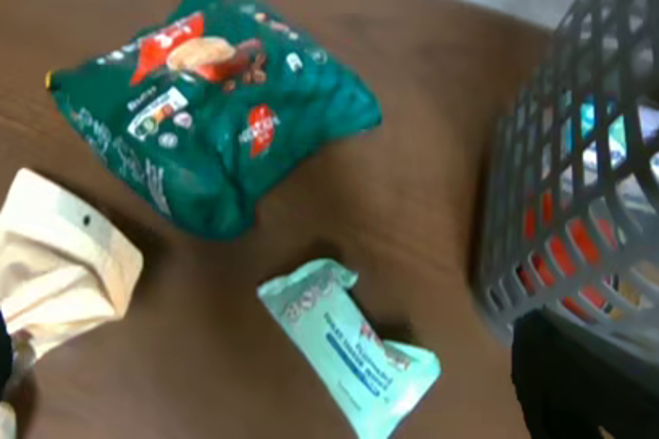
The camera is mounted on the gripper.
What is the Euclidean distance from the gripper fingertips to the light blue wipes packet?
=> About 27.7 centimetres straight-line.
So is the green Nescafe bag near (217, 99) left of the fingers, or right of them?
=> My answer: left.
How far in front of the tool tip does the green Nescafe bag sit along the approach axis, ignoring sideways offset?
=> 30.6 centimetres along the approach axis.
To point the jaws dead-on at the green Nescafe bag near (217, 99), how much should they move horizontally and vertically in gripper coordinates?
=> The gripper should go 3.2 centimetres to the left and 7.0 centimetres down.
